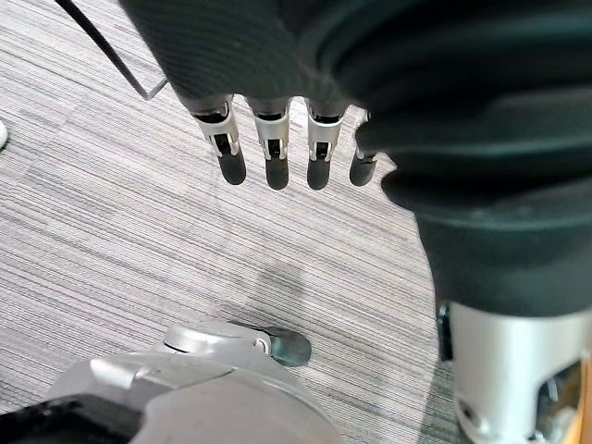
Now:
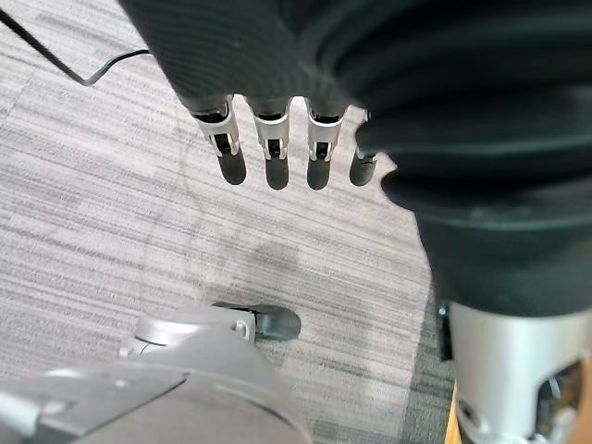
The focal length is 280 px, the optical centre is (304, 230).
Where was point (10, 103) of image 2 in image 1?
[63, 119]
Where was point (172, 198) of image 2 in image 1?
[199, 216]
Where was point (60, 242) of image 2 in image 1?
[90, 250]
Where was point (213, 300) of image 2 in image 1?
[227, 318]
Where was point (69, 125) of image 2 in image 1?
[113, 143]
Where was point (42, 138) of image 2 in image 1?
[87, 153]
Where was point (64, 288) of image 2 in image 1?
[88, 294]
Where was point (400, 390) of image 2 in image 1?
[409, 431]
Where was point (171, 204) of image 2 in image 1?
[198, 222]
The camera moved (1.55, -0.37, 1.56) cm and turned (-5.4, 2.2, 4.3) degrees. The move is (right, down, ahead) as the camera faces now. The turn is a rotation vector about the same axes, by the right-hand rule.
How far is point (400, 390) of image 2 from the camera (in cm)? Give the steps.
Match in image 1: (409, 431)
Lens distortion: small
Corrected for the turn = (409, 431) rotated by (5.4, -2.2, -4.3) degrees = (404, 384)
Parallax in y = 384 - 390 = -6 px, too small to triangulate
Estimated depth ~ 58.1 cm
